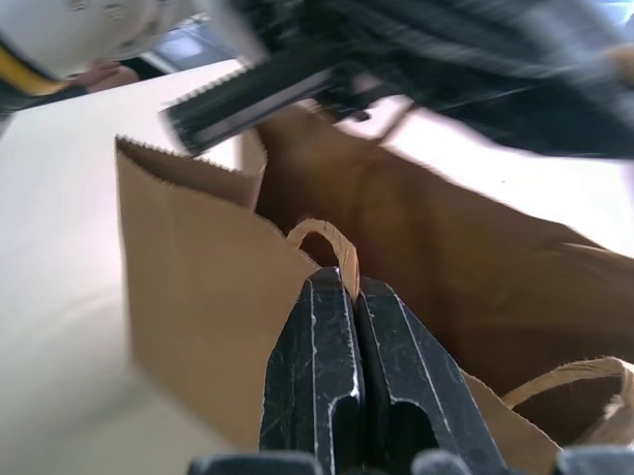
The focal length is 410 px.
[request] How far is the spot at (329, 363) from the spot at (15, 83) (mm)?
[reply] Straight-line distance, the spot at (329, 363) to the spot at (15, 83): 188 mm.
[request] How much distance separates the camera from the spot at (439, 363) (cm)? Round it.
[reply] From the viewpoint of this photo, the spot at (439, 363) is 6 cm away.
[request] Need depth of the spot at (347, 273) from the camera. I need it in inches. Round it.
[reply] In this image, the depth of the spot at (347, 273) is roughly 3 in.
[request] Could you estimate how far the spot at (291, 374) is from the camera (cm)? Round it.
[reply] From where the picture was taken, the spot at (291, 374) is about 6 cm away.
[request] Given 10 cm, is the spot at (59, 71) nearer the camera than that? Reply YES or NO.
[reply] NO
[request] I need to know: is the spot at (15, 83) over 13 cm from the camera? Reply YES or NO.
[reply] YES
